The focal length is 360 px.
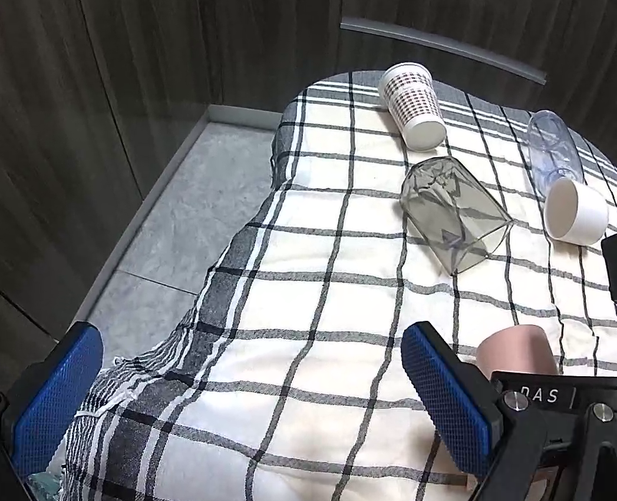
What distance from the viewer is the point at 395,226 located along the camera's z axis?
337 mm

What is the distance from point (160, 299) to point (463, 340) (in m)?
0.704

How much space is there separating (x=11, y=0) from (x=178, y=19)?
0.524m

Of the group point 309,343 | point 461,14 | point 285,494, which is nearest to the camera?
point 285,494

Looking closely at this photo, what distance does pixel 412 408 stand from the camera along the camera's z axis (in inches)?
9.43

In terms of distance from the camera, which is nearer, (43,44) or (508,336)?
(508,336)

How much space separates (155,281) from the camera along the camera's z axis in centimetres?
81.9

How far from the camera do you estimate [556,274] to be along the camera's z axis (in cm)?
32.4

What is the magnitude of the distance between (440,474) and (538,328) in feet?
0.396

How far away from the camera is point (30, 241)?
46.8 centimetres

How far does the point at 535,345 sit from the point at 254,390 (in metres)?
0.198

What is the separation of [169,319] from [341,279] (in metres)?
0.596

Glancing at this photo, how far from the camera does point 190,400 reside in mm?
227

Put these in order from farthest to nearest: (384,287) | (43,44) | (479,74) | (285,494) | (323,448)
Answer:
(479,74), (43,44), (384,287), (323,448), (285,494)

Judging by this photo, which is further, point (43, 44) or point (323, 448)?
point (43, 44)

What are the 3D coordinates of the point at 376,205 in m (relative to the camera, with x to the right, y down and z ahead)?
(0.068, -0.043, 0.350)

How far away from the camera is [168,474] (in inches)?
6.89

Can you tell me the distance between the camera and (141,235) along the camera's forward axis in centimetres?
88.8

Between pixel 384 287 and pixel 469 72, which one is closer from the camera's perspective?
pixel 384 287

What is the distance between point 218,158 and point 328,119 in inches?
28.79

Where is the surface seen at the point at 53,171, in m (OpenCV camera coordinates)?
(-0.422, -0.129, 0.487)

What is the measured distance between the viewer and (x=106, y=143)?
24.36 inches

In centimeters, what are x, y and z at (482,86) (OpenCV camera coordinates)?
(49.9, -43.4, 84.8)
